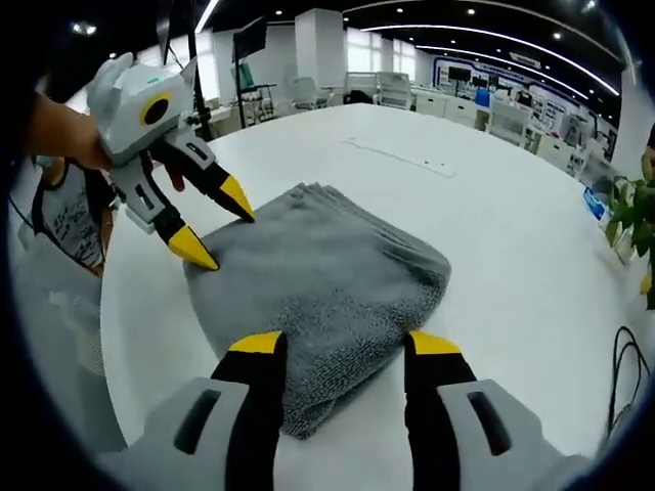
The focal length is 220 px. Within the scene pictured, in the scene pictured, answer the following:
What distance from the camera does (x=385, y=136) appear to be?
0.51 metres

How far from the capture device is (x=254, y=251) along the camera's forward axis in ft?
0.57

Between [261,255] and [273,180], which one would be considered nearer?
[261,255]

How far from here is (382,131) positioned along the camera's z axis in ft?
1.81

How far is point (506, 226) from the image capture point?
23.5 cm

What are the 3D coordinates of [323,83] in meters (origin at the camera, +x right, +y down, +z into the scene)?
(-0.291, -3.166, 3.567)

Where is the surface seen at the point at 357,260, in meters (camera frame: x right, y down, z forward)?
(0.014, 0.016, 0.161)

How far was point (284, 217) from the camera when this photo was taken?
0.667 ft

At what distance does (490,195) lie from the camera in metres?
0.29

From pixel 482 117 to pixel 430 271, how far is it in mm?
2733

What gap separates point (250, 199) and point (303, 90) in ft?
11.49

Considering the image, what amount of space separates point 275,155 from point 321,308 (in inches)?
15.56

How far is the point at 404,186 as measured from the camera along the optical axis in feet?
1.02

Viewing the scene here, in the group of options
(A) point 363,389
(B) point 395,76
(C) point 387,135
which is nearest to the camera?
(A) point 363,389

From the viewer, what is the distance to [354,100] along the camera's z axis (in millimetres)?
2249

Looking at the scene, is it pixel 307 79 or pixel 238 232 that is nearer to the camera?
pixel 238 232

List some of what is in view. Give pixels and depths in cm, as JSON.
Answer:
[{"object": "towel", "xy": [317, 276], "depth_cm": 15.2}]

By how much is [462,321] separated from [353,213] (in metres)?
0.14
